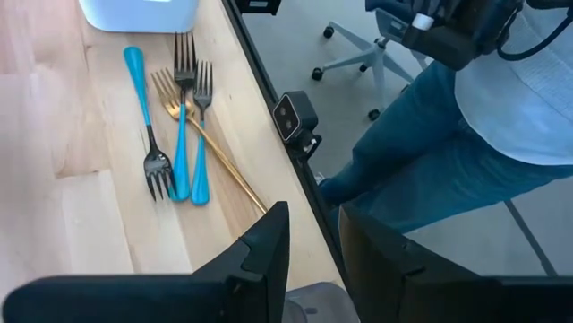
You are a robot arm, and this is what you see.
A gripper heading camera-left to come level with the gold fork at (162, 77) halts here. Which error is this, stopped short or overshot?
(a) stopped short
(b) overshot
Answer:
(a)
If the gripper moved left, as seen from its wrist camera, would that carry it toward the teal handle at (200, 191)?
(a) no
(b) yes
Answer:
(b)
